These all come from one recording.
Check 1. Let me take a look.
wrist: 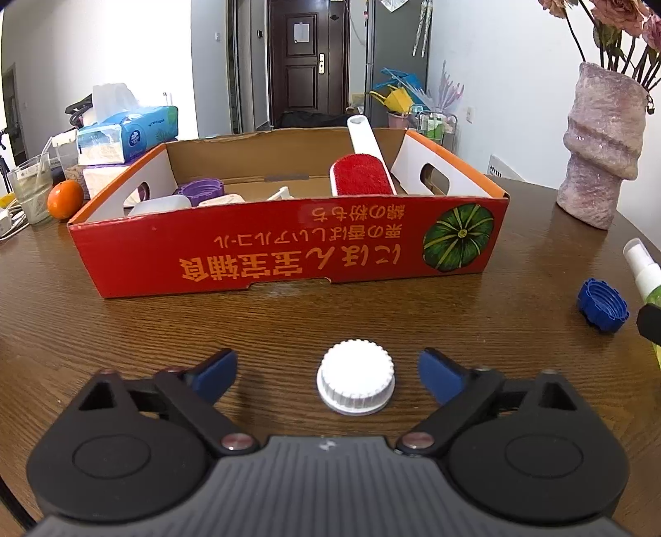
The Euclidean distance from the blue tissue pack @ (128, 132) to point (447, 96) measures 2064 millimetres.
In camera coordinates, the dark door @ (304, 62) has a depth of 3635 millimetres.
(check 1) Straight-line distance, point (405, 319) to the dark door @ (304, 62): 4620 millimetres.
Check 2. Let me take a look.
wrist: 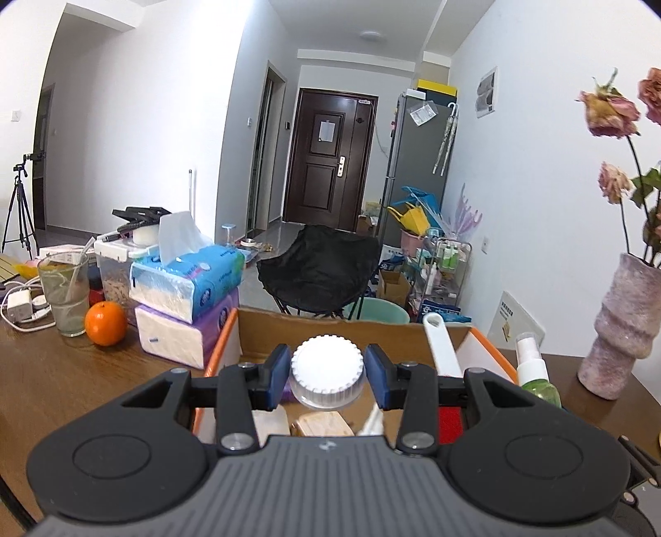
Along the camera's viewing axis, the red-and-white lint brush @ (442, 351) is 344 millimetres out.
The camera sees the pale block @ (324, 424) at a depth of 259 millimetres.
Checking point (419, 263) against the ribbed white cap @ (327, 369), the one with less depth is the ribbed white cap @ (327, 369).
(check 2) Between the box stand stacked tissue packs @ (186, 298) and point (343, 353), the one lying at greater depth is the box stand stacked tissue packs @ (186, 298).
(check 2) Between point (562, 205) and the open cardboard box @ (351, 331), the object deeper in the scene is point (562, 205).
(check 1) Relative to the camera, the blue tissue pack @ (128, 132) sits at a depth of 294 millimetres.
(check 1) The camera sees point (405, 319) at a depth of 199 millimetres.
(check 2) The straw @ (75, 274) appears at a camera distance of 328 millimetres.
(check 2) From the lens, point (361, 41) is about 3097 millimetres away.
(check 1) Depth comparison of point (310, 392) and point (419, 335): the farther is point (419, 335).
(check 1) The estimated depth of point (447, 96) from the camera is 1735 millimetres.
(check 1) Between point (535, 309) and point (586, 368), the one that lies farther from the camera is point (535, 309).
